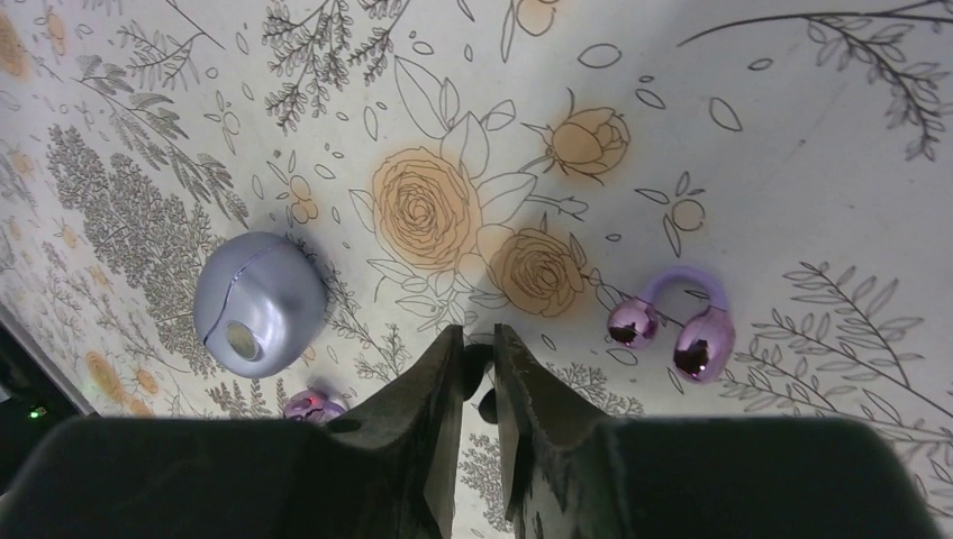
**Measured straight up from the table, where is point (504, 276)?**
About 0.0 centimetres.

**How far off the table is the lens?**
About 12.2 centimetres.

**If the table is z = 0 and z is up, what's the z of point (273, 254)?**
About 1.6 centimetres.

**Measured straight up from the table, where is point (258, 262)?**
About 2.1 centimetres.

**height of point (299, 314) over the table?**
About 1.7 centimetres.

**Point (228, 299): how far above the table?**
About 2.7 centimetres.

